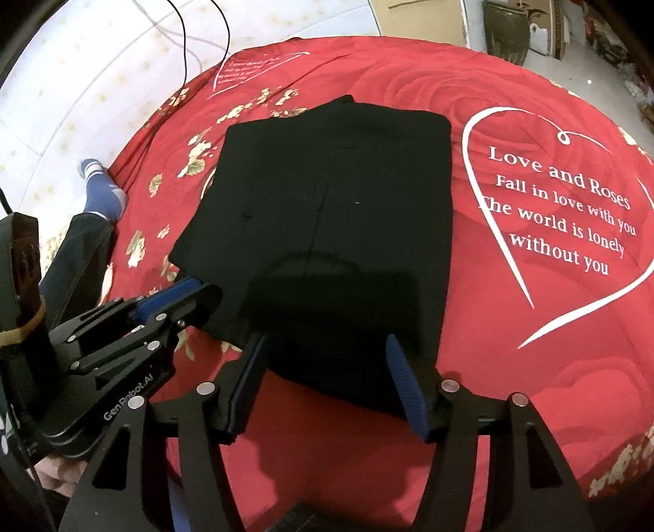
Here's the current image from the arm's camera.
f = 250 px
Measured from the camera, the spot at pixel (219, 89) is fifteen inches away.
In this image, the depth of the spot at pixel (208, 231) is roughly seven inches.
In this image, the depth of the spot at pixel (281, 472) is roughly five inches.
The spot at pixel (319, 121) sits seven inches from the camera.
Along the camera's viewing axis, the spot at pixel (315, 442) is five inches out.
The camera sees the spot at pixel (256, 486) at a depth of five inches.
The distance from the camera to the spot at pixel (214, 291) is six inches.
